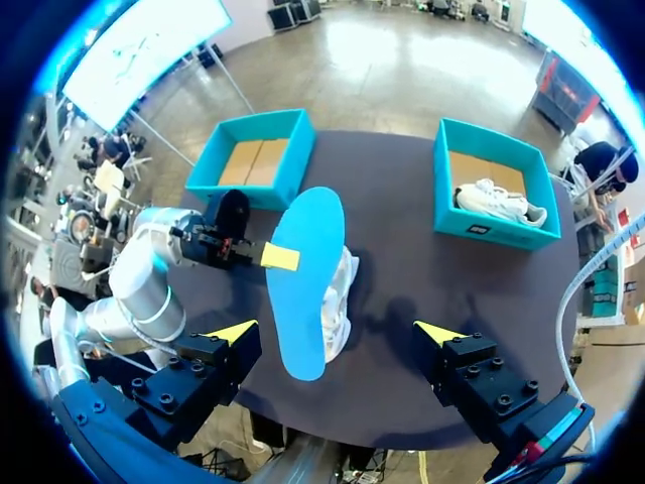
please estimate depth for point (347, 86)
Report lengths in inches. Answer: 72.9
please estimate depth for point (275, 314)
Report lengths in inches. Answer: 9.4
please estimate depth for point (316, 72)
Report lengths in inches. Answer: 80.1
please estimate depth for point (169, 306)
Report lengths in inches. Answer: 11.1
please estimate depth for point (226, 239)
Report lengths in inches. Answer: 9.3
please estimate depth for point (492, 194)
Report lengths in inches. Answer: 17.0
